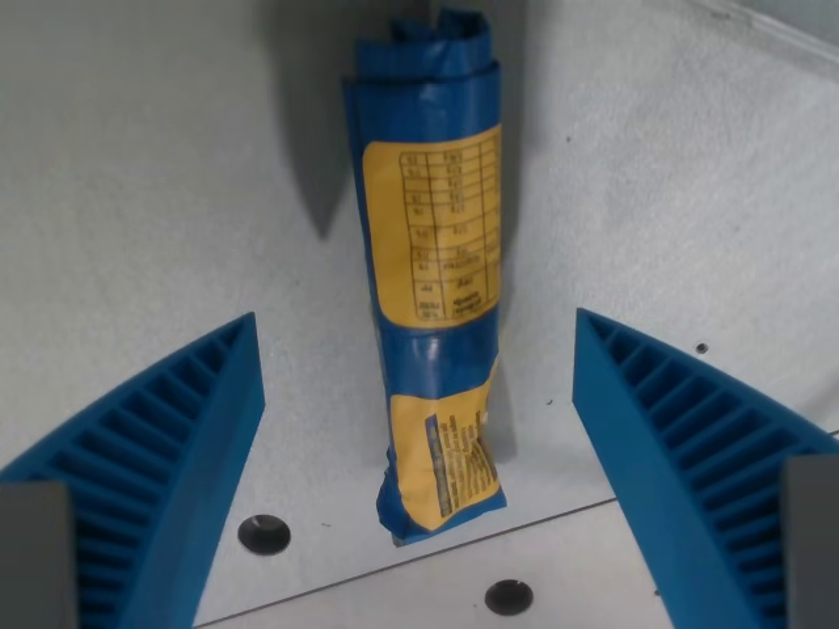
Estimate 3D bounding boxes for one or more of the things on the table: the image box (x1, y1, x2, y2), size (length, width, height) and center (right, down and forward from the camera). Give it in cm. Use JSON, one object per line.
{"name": "blue plastic food package", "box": [345, 10, 506, 543], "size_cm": [14.7, 3.7, 3.4], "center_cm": [0.3, -0.4, 22.0]}

